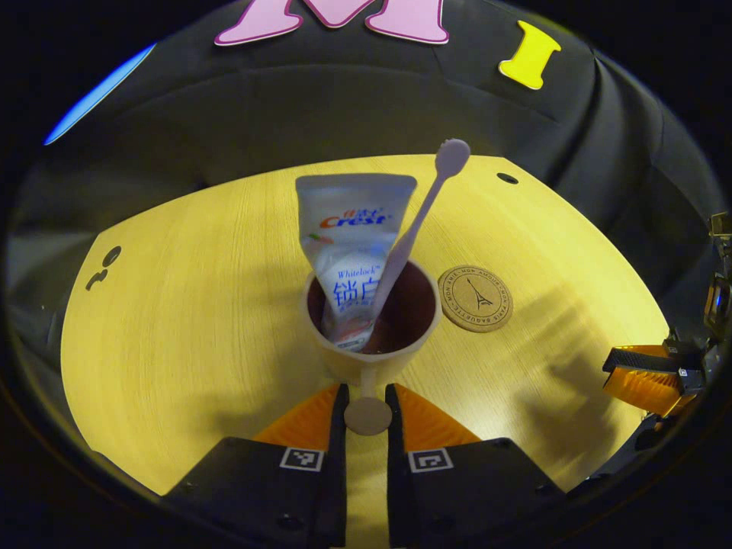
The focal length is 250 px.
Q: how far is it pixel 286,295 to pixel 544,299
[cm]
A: Best guess: 32.0 centimeters.
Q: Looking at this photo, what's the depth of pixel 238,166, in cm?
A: It's 36.3 centimeters away.
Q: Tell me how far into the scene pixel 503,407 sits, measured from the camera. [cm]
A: Approximately 17.5 centimeters.
